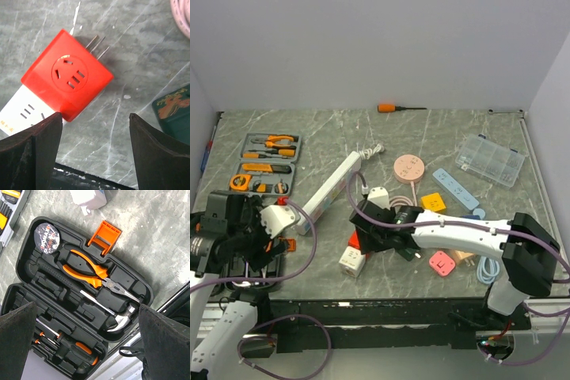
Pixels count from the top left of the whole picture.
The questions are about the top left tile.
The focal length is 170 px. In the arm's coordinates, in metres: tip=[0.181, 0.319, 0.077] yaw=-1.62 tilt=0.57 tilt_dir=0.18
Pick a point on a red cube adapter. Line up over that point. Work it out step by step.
Red cube adapter: pixel (67, 75)
Where the gripper would land: (105, 92)
Gap right in the picture ≈ -0.024 m
Gap up in the picture ≈ 0.035 m
Picture right, in the arm's axes = (cos(yaw), sin(yaw)) = (cos(-1.62), sin(-1.62)) = (-0.049, -0.999)
Picture up, in the arm's axes = (-sin(yaw), cos(yaw)) = (0.999, -0.049)
Move = gap right * picture right + gap up * picture up = -0.024 * (-0.049, -0.999) + 0.035 * (0.999, -0.049) = (0.036, 0.022) m
Target = tip + move = (0.181, 0.319) + (0.036, 0.022) = (0.217, 0.341) m
Distance to move = sqrt(0.036^2 + 0.022^2) = 0.042 m
Lined up before the move (within 0.02 m)? 0.042 >= 0.02, so no
